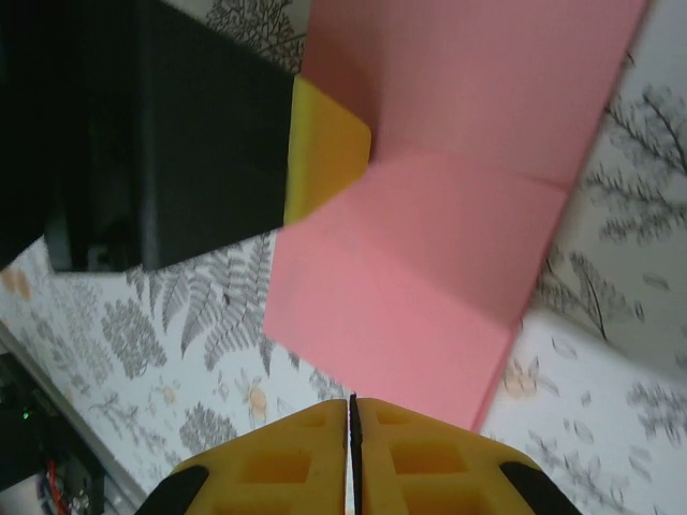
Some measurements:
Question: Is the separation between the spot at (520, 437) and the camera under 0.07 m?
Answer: No.

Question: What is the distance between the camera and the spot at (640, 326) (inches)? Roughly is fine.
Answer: The camera is 4 in from the spot at (640, 326).

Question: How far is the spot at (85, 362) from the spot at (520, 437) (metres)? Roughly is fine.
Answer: ~0.31 m

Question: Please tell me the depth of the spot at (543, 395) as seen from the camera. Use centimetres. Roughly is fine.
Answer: Approximately 12 cm.

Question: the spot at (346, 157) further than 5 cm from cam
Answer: Yes.

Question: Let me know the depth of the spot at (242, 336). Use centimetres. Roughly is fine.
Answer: Approximately 19 cm.

